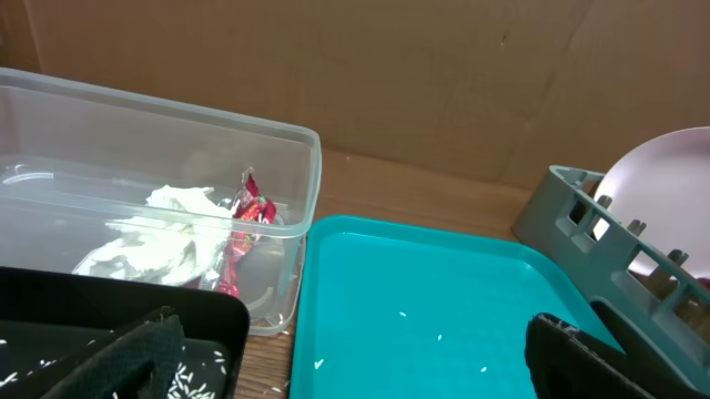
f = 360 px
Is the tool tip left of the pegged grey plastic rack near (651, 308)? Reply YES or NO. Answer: YES
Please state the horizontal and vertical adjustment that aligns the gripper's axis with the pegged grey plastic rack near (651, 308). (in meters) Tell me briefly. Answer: Go 0.27 m to the right and 0.16 m down.
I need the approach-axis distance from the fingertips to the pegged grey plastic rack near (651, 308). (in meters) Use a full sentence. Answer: In the gripper's forward direction, the gap from the tips to the pegged grey plastic rack near (651, 308) measures 0.18 m.
